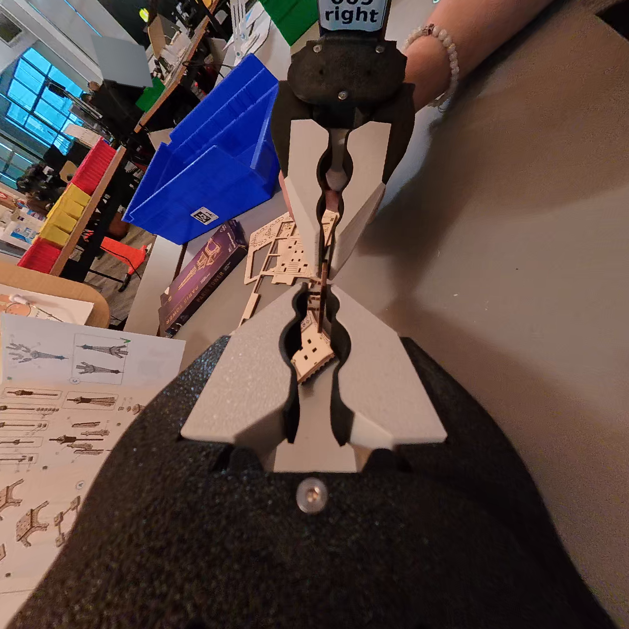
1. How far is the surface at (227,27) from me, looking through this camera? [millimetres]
Approximately 3179mm.
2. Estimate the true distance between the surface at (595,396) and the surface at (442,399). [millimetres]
Around 120mm.
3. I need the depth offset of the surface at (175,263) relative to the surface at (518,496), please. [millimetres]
The gap is 472mm.
